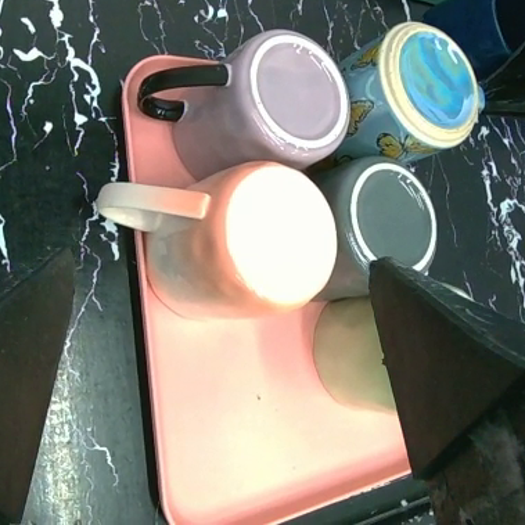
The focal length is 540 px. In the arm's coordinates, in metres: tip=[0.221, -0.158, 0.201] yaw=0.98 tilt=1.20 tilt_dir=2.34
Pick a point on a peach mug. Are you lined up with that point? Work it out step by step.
Peach mug: at (240, 244)
Going straight down, the gripper lands at: (68, 311)
Gap right in the image ≈ 0.061 m
Gap up in the image ≈ 0.030 m
Image right, in the arm's axes = (cos(yaw), sin(yaw)) = (cos(0.98), sin(0.98)) = (0.557, 0.830)
Image up, in the arm's axes = (-sin(yaw), cos(yaw)) = (-0.830, 0.557)
Move = gap right · image right + gap up · image up = 0.061 · (0.557, 0.830) + 0.030 · (-0.830, 0.557) = (0.009, 0.067) m
Target = tip + move = (0.221, -0.158) + (0.009, 0.067) = (0.230, -0.091) m
Length of the move = √(0.009² + 0.067²) = 0.068 m
Lined up (within 0.02 m)? 0.068 ≥ 0.02, so no
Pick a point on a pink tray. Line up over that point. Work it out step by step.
Pink tray: at (255, 448)
Going straight down, the gripper lands at: (68, 311)
Gap right in the image ≈ 0.125 m
Gap up in the image ≈ -0.081 m
Image right, in the arm's axes = (cos(yaw), sin(yaw)) = (cos(0.98), sin(0.98)) = (0.557, 0.830)
Image up, in the arm's axes = (-sin(yaw), cos(yaw)) = (-0.830, 0.557)
Move = gap right · image right + gap up · image up = 0.125 · (0.557, 0.830) + (-0.081) · (-0.830, 0.557) = (0.137, 0.059) m
Target = tip + move = (0.221, -0.158) + (0.137, 0.059) = (0.358, -0.099) m
Length of the move = √(0.137² + 0.059²) = 0.149 m
Already lined up (within 0.02 m)? 0.149 ≥ 0.02, so no
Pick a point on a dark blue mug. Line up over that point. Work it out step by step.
Dark blue mug: at (496, 13)
Going straight down, the gripper lands at: (68, 311)
Gap right in the image ≈ 0.332 m
Gap up in the image ≈ 0.268 m
Image right, in the arm's axes = (cos(yaw), sin(yaw)) = (cos(0.98), sin(0.98)) = (0.557, 0.830)
Image up, in the arm's axes = (-sin(yaw), cos(yaw)) = (-0.830, 0.557)
Move = gap right · image right + gap up · image up = 0.332 · (0.557, 0.830) + 0.268 · (-0.830, 0.557) = (-0.038, 0.425) m
Target = tip + move = (0.221, -0.158) + (-0.038, 0.425) = (0.183, 0.267) m
Length of the move = √((-0.038)² + 0.425²) = 0.427 m
Already lined up (within 0.02 m)? 0.427 ≥ 0.02, so no
